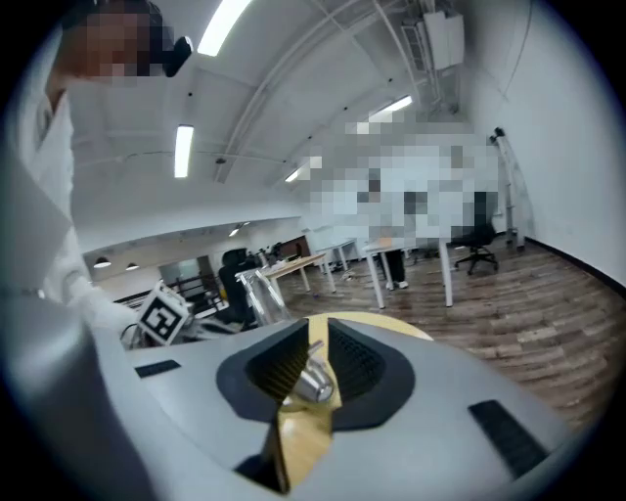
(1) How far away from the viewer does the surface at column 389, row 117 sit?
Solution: 100.8 in
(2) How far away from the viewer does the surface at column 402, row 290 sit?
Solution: 73.4 in
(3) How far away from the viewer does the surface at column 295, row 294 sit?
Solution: 127.4 in
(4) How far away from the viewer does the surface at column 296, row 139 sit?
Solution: 120.9 in
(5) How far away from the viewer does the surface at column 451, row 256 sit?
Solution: 87.5 in
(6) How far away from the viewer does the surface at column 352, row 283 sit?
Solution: 111.7 in
